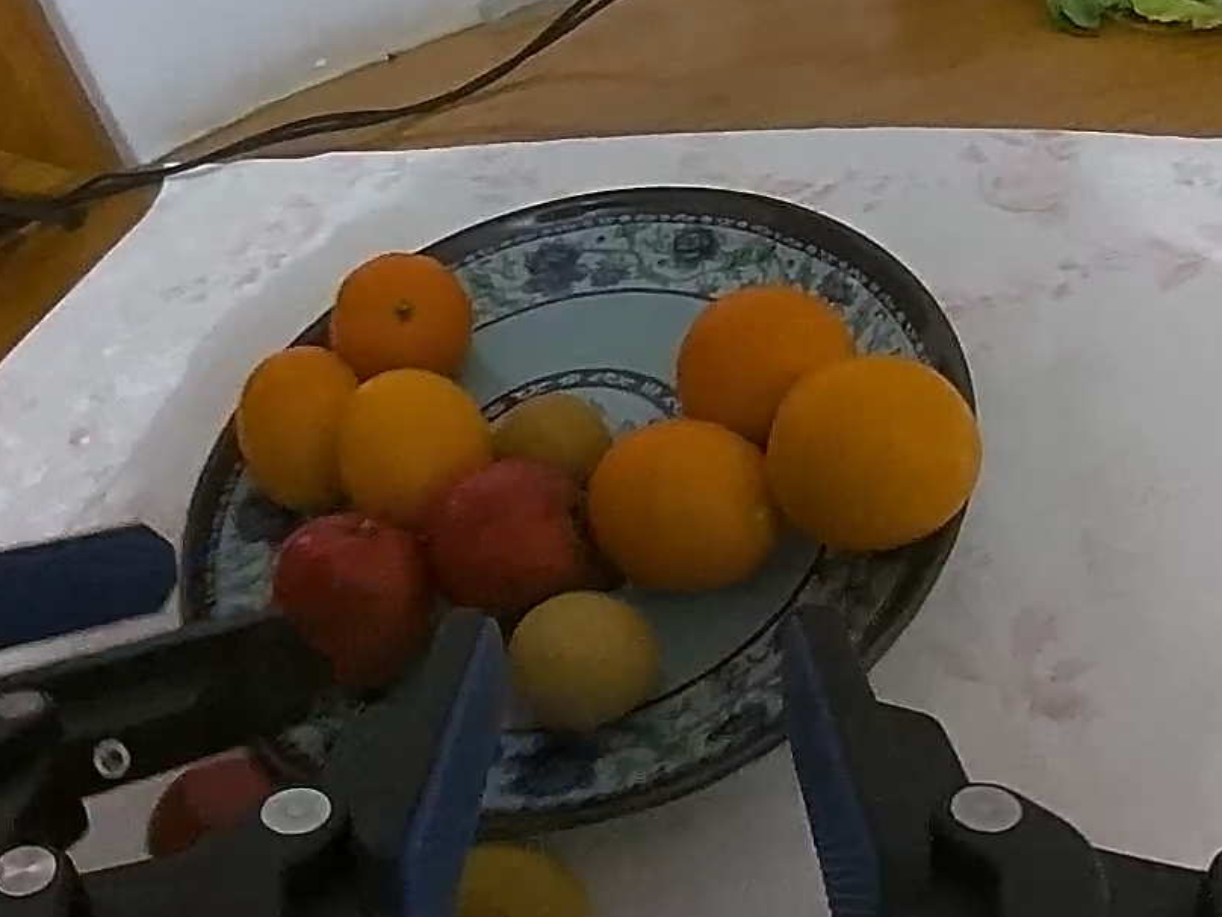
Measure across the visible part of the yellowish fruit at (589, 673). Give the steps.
Actual size ~ 2.3 cm
Opposite edges: (555, 597), (611, 721)
Size in the image = sqrt((611 - 555)**2 + (721 - 597)**2) = 136 px
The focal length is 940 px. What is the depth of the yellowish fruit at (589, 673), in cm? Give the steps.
Depth = focal length * actual size / size in the image = 940 * 2.3 / 136 = 15.9 cm
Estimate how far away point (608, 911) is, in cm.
13.8
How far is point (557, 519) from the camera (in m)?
0.16
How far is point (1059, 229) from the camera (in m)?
0.23
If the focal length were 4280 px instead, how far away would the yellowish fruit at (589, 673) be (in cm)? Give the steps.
Depth = focal length * actual size / size in the image = 4280 * 2.3 / 136 = 72.4 cm
